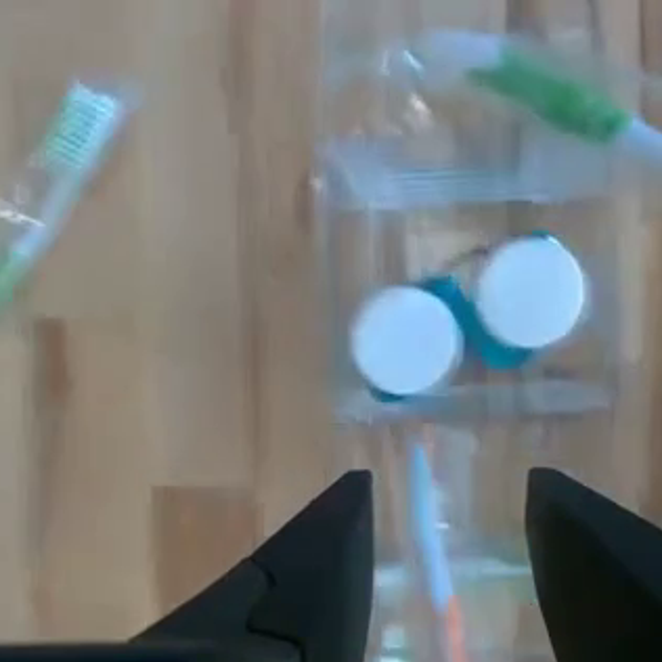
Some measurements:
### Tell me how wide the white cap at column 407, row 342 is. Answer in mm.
23 millimetres.

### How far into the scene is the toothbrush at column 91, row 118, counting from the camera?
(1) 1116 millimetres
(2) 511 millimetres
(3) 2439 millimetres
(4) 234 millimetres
4

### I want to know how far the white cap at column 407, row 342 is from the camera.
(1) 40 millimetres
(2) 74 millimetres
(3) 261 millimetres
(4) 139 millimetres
4

